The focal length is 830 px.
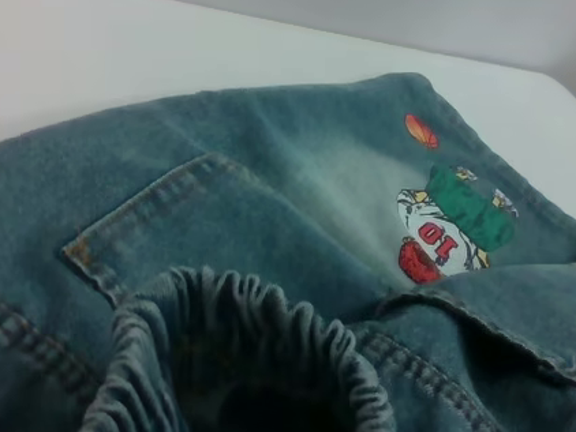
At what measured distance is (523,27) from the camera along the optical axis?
26.71 inches

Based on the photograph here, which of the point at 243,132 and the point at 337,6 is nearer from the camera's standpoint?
the point at 243,132

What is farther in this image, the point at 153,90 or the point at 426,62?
the point at 426,62

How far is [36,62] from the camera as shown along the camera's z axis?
13.12 inches

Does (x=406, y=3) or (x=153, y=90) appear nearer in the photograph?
(x=153, y=90)

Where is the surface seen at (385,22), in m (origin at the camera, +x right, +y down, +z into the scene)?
(0.066, -0.131, 0.562)

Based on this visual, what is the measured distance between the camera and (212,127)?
1.104ft

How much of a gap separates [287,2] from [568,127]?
1.120 ft

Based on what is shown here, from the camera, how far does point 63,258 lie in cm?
23.5

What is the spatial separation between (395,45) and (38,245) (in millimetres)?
413

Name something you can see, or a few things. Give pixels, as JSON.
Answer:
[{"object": "ruffled waist", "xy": [257, 326]}, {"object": "patch pocket", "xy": [154, 217]}]

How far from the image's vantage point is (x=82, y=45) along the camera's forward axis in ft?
1.182

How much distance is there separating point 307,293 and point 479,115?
0.355m

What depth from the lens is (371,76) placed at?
1.750 ft

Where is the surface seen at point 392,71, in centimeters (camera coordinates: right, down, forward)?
(7.0, -9.8, 56.2)

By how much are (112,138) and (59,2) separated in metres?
0.114

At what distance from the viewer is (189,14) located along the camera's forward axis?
1.438ft

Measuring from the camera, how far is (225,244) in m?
0.286
